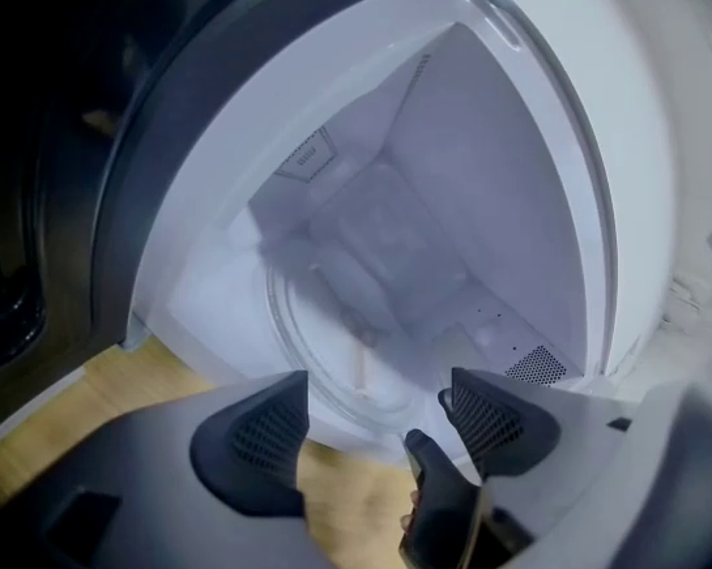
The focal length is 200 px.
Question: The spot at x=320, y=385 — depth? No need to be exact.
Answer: 0.13 metres.

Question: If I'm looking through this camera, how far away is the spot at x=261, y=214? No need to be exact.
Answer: 0.16 metres.

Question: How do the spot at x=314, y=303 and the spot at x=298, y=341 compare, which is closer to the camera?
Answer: The spot at x=298, y=341.

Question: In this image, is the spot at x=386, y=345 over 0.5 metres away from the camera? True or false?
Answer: False.

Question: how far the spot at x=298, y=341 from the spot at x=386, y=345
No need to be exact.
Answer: 0.15 metres.

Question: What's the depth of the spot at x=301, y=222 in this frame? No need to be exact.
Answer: 0.27 metres.

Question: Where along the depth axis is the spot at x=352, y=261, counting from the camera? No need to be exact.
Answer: 0.34 metres.

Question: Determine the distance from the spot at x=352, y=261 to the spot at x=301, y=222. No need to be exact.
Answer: 0.11 metres.

